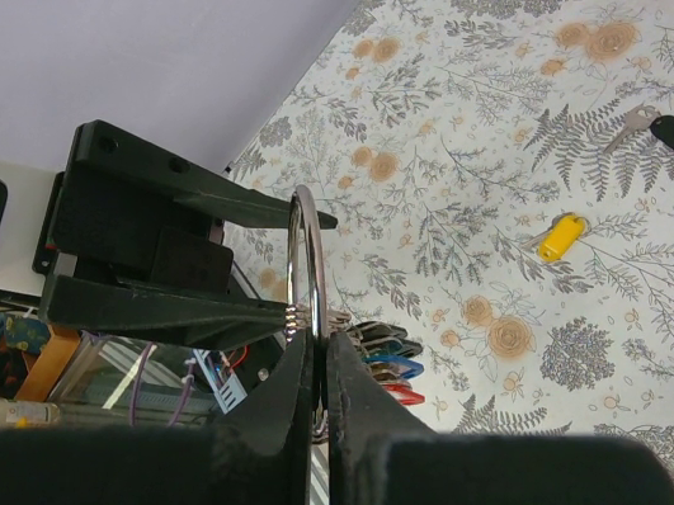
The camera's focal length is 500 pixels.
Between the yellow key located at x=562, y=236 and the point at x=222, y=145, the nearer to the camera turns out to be the yellow key located at x=562, y=236.
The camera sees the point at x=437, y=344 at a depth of 49.9 cm.
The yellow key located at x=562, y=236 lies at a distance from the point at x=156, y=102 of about 59.0 cm.
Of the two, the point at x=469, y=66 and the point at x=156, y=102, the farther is the point at x=156, y=102.
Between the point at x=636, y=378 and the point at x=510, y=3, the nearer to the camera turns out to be the point at x=636, y=378.
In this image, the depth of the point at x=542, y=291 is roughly 46.0 cm.
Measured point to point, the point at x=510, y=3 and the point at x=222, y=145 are 48.0 cm apart.
